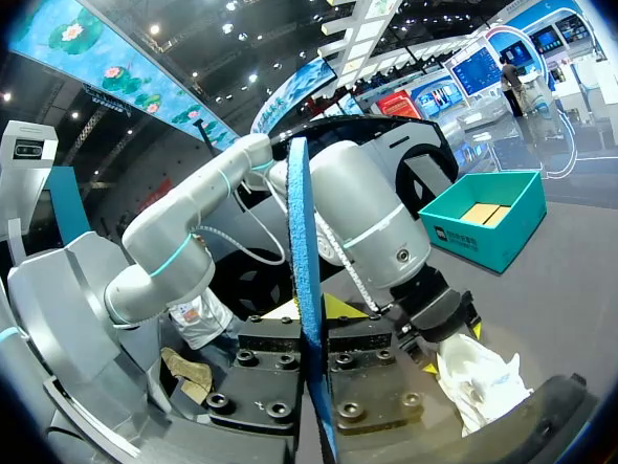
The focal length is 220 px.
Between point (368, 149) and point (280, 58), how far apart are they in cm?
523.9

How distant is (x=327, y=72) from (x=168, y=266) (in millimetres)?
7694

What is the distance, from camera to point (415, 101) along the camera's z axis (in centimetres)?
604.2

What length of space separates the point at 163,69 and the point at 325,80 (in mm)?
4934

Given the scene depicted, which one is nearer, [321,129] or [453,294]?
[453,294]

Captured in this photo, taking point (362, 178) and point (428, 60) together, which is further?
point (428, 60)

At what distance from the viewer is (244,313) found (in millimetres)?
2823

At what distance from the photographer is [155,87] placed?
364.8 cm

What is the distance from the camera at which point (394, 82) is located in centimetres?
632.4

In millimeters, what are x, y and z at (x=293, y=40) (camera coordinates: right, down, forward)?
(-494, -5521, 4656)

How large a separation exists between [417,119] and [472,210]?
247.5cm

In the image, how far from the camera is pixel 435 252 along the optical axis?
27.01 inches

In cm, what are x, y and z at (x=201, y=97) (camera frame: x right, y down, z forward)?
(-324.1, -390.1, 515.5)

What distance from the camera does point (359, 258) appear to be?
0.259 meters

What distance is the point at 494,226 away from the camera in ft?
1.211

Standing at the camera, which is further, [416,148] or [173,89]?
[173,89]

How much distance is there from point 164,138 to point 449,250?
798.5 centimetres

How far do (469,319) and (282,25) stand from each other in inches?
267.32

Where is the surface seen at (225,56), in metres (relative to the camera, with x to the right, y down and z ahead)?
(-2.262, -4.571, 4.184)

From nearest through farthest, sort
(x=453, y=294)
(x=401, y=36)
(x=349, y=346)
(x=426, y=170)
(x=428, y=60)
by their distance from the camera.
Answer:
(x=349, y=346)
(x=453, y=294)
(x=426, y=170)
(x=401, y=36)
(x=428, y=60)

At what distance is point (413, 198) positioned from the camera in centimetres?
263.5

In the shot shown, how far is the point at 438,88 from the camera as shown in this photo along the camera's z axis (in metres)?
5.638

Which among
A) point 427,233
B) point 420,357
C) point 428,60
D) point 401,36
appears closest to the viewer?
point 420,357
